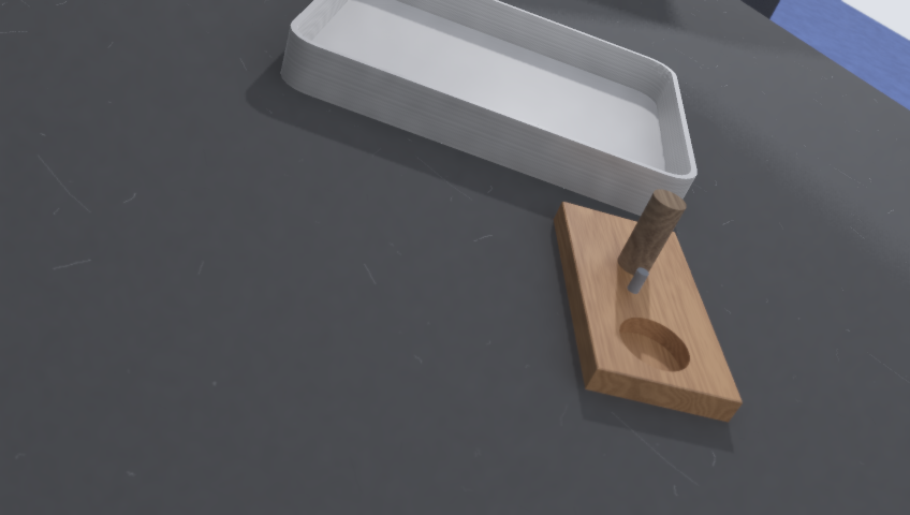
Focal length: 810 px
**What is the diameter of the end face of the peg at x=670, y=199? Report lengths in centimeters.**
1.5 cm

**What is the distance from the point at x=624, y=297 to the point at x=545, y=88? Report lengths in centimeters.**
21.7 cm

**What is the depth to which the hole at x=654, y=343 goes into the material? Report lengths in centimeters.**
0.9 cm

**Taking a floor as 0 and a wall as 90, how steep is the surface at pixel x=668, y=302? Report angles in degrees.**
0°

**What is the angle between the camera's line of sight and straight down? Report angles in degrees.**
56°

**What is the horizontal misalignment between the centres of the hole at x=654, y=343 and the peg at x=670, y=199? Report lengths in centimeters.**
5.1 cm

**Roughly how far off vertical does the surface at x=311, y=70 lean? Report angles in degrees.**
0°

